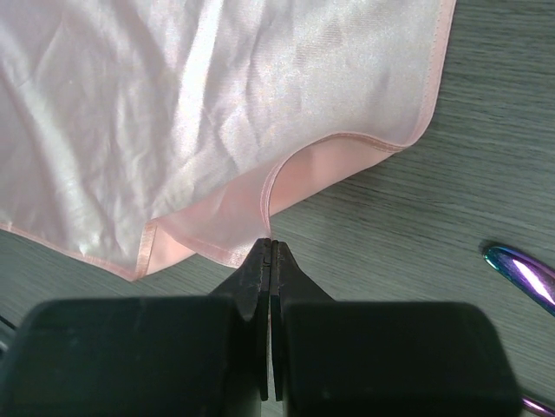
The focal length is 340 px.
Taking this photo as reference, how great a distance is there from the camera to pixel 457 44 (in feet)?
0.530

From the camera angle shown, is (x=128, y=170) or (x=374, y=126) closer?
(x=374, y=126)

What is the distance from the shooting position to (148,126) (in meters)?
0.252

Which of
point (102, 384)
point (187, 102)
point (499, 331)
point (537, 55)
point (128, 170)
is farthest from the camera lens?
point (128, 170)

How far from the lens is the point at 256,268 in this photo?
0.353 feet

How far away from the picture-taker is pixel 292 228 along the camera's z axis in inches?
8.58

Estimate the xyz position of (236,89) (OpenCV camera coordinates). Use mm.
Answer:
(-27, -75, 216)

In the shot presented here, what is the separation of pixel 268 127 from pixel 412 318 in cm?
18.9

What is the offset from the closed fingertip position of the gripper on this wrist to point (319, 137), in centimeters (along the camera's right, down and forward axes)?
(2.5, -5.7, 4.0)

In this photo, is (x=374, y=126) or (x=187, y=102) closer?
(x=374, y=126)

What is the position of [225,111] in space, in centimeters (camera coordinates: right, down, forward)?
(-3.5, -6.3, 22.2)

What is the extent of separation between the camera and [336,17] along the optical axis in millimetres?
182

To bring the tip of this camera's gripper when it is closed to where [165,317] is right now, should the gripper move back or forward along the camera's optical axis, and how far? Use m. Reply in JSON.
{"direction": "back", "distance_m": 0.116}

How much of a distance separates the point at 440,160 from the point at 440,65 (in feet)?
0.152

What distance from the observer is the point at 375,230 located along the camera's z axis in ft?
0.641

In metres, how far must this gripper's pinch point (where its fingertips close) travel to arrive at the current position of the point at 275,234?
0.075

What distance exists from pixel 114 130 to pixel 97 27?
0.077m

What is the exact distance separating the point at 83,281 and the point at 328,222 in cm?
25.5

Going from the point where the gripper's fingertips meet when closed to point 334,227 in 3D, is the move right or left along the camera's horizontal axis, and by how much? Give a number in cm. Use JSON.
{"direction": "right", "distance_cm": 3.6}

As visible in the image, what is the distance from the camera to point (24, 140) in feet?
1.055

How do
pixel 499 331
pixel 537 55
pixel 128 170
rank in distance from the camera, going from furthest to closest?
pixel 128 170 > pixel 499 331 > pixel 537 55

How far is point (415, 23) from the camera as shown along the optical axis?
16.7 cm

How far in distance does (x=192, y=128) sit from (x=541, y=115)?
198 millimetres

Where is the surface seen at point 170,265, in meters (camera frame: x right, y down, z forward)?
(-0.085, 0.045, 0.265)

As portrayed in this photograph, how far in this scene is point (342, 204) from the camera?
201 millimetres

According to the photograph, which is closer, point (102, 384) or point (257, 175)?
point (102, 384)

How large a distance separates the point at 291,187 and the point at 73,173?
0.704 feet
